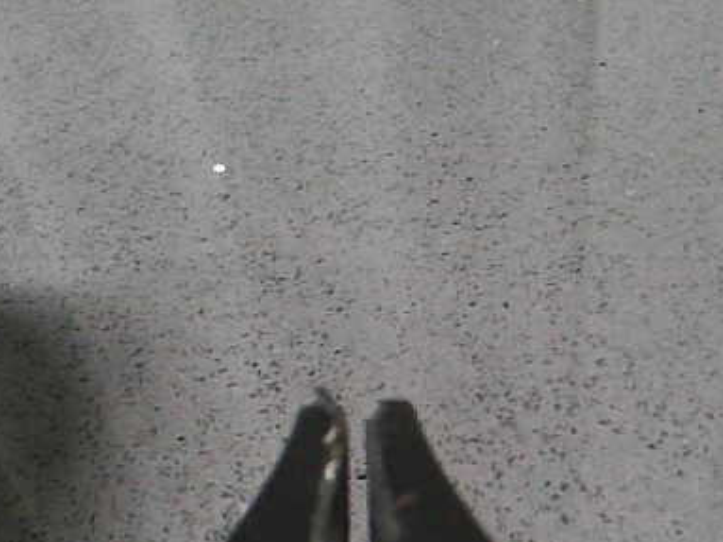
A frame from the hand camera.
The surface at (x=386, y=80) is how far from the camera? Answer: 464 millimetres
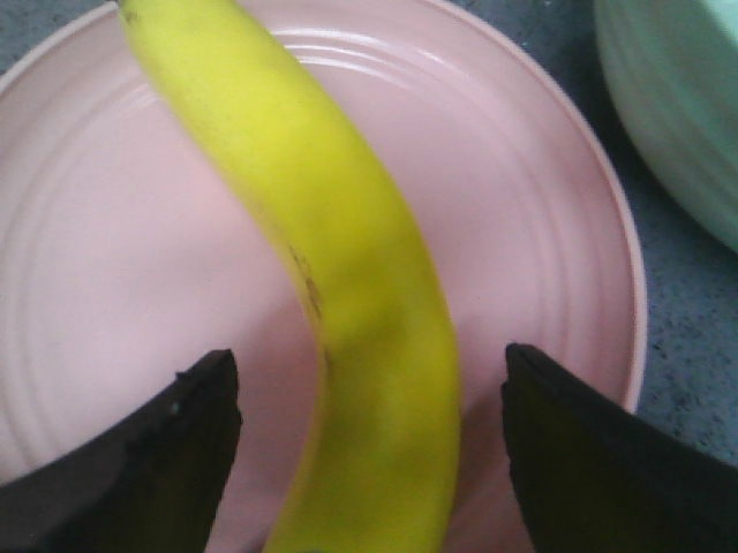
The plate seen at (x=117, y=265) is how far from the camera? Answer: 172 millimetres
